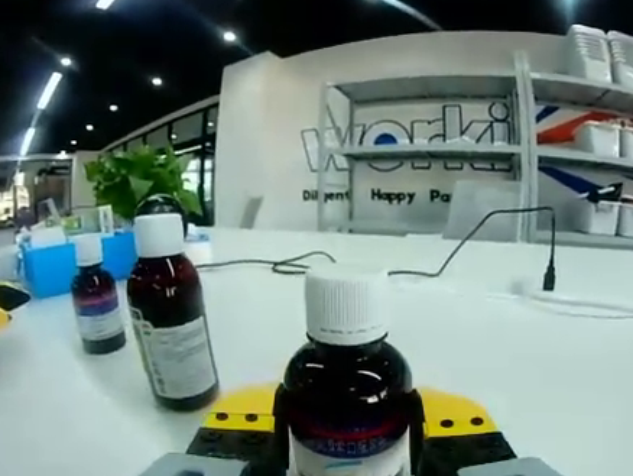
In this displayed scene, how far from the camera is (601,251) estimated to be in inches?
23.35

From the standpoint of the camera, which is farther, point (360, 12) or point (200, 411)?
point (360, 12)

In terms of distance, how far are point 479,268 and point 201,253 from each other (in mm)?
510

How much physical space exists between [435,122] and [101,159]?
246.8 centimetres

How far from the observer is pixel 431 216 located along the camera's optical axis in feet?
8.125

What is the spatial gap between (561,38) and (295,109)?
2.836m

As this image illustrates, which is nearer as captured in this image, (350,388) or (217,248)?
(350,388)

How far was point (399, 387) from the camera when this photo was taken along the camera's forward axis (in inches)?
3.43

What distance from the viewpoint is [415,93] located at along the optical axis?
2.276 m

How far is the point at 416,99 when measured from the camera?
242.0 centimetres

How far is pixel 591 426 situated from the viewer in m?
0.095

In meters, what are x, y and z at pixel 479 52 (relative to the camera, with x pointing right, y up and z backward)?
(1.382, 1.681, -2.085)

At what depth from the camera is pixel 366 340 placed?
0.088 metres

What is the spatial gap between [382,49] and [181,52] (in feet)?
7.842

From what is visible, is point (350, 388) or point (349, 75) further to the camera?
point (349, 75)

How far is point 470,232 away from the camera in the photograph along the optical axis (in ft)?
5.194

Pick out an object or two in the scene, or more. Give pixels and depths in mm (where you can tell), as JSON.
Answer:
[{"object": "small bottle", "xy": [346, 404], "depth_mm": 82}, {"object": "taller bottle", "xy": [169, 311], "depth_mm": 149}, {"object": "black cable", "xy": [551, 278]}]

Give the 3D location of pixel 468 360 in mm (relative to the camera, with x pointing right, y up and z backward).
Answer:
(116, -97, -204)
